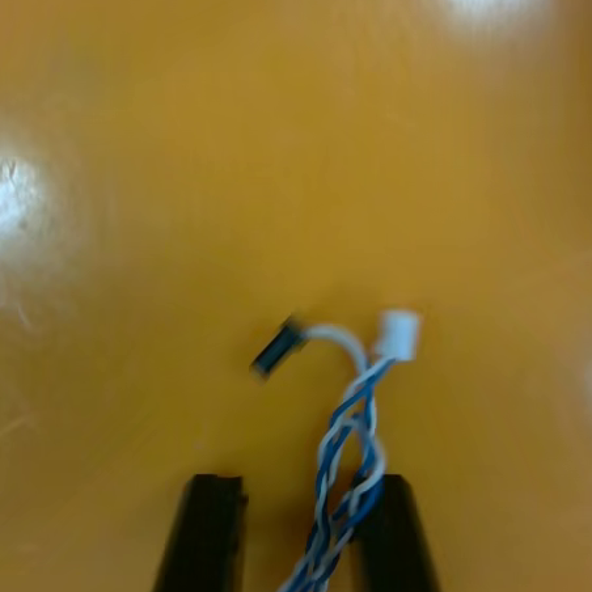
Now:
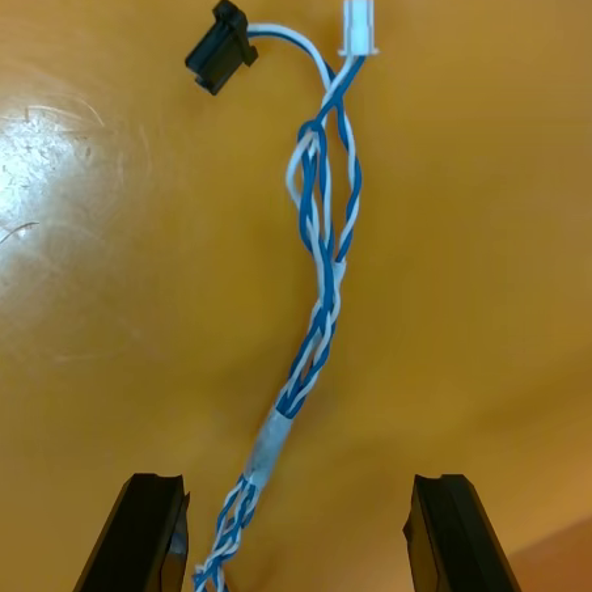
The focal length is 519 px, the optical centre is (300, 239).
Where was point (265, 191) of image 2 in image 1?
[281, 439]
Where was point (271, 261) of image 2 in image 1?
[267, 500]
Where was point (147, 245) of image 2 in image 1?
[155, 458]
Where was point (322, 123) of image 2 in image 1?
[351, 401]
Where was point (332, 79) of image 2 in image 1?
[367, 368]
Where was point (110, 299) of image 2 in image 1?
[100, 498]
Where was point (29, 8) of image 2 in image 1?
[129, 242]
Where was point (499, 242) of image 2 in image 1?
[474, 530]
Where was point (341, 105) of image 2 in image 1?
[371, 390]
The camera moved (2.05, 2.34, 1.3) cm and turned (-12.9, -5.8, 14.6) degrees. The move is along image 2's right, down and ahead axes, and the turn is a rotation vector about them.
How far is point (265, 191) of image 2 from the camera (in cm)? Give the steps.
In image 1: (281, 439)
Lens distortion: small
Without the rotation = (281, 439) rotated by (12.9, 5.8, -14.6) degrees = (367, 307)
Shift in y = 307 − 191 = 116 px
Pixels from centre = 307 − 239 = 68 px
Depth = (focal length × move down − pixels from centre × move ahead) ÷ shift = (519 × 2.34 − 68 × 1.3) ÷ 116 = (1214.46 − 88.4) ÷ 116 = 1126.06 ÷ 116 = 9.7 cm
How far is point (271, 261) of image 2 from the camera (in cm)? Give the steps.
In image 1: (267, 500)
Lens distortion: small
Without the rotation = (267, 500) rotated by (12.9, 5.8, -14.6) degrees = (367, 362)
Shift in y = 362 − 261 = 101 px
Pixels from centre = 362 − 239 = 123 px
Depth = (focal length × move down − pixels from centre × move ahead) ÷ shift = (519 × 2.34 − 123 × 1.3) ÷ 101 = (1214.46 − 159.9) ÷ 101 = 1054.56 ÷ 101 = 10.4 cm
